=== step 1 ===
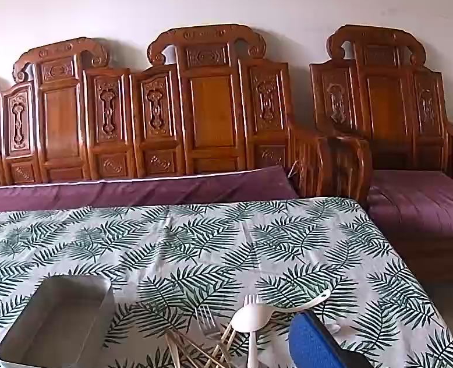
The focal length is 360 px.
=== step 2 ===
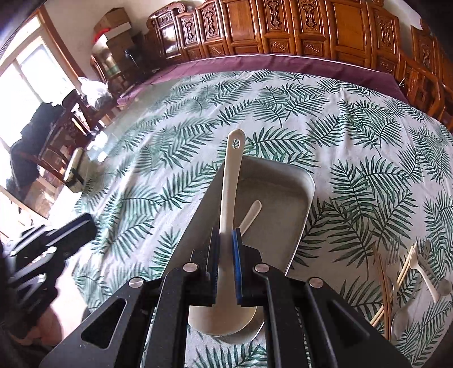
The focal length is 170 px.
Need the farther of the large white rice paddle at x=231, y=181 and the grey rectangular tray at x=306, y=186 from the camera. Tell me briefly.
the grey rectangular tray
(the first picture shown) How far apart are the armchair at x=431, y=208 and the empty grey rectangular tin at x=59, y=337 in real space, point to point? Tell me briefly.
Roughly 1.14m in a straight line.
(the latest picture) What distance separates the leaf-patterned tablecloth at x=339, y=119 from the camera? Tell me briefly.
About 0.28m from the camera.
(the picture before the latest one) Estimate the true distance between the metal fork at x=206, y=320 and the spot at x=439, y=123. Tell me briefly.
Around 1.55m, point to point.
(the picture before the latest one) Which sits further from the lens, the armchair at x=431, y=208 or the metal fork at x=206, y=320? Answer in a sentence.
The armchair is further.
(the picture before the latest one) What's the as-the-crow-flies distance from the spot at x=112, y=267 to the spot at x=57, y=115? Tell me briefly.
Looks like 1.16m.
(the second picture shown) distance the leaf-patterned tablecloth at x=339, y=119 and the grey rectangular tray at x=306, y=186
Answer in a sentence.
I'd say 0.21m.
